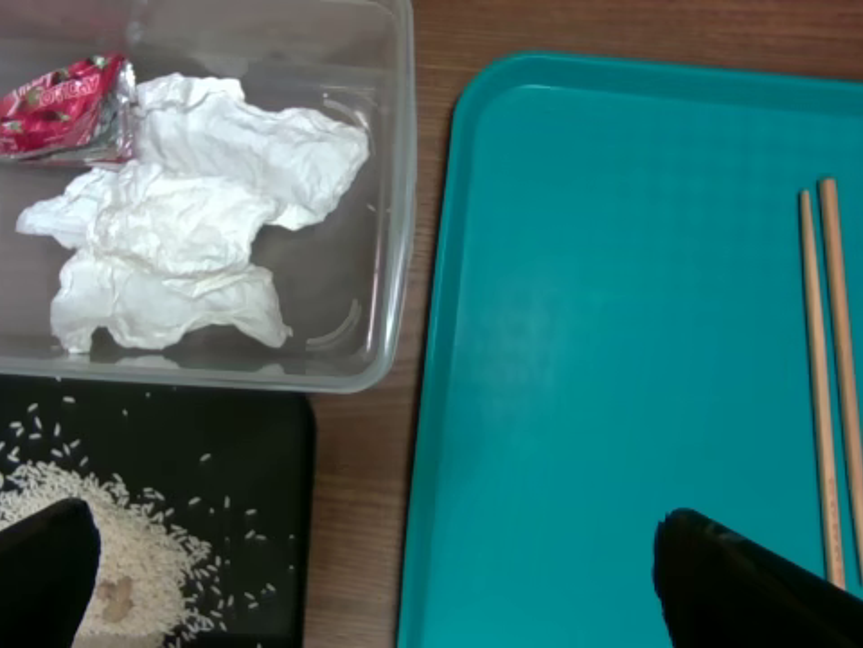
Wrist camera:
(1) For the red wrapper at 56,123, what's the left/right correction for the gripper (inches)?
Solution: 7.0 in left
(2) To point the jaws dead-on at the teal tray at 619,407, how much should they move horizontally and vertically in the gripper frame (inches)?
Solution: 5.6 in right, 4.9 in down
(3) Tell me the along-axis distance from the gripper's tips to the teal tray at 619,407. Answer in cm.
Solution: approximately 22.1 cm
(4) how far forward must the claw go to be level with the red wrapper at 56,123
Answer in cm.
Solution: approximately 26.3 cm
